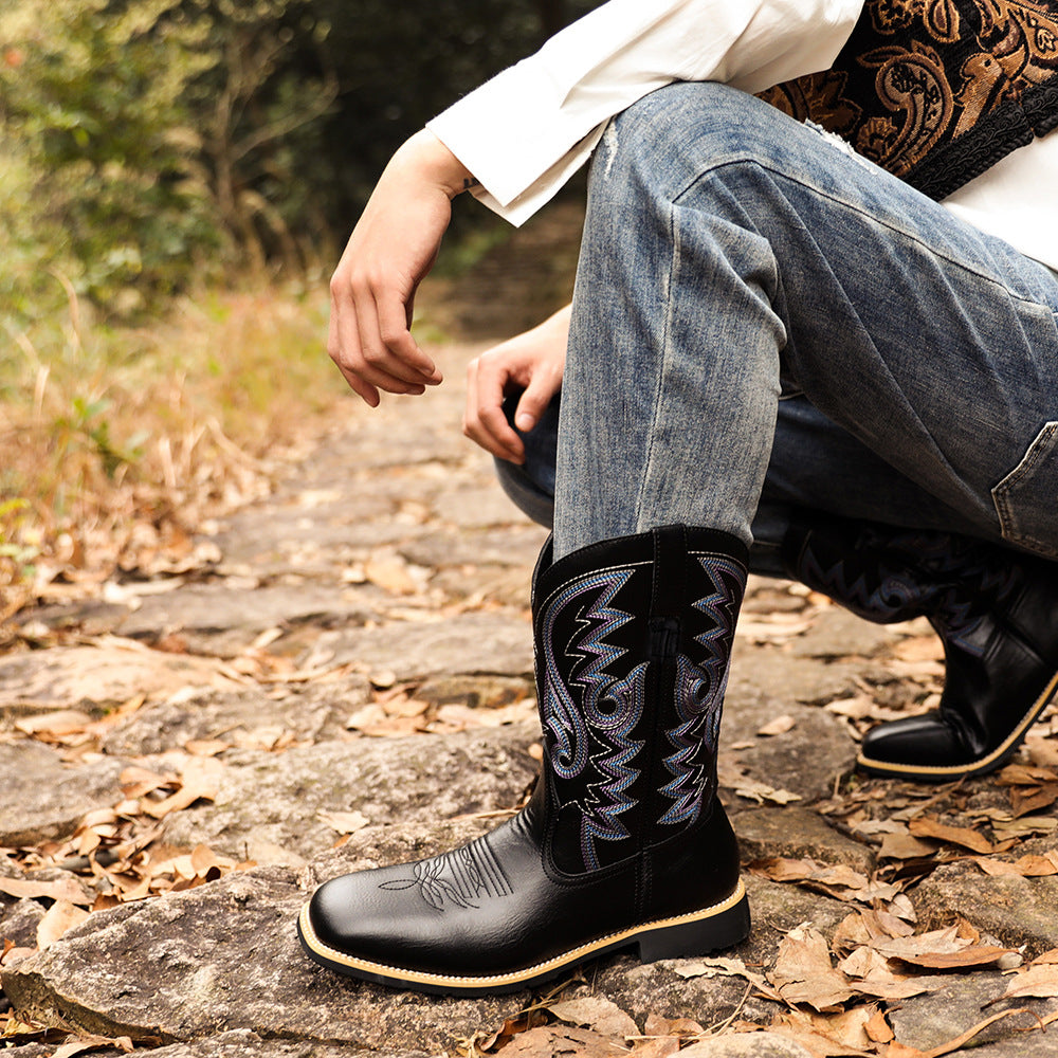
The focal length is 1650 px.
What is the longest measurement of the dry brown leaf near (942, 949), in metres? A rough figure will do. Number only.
0.09
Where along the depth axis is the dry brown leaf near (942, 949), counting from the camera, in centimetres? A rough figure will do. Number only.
109
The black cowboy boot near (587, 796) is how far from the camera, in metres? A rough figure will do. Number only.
1.11
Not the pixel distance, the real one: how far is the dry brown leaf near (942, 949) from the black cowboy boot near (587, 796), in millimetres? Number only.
256
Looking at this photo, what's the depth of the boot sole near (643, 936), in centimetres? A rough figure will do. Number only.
113
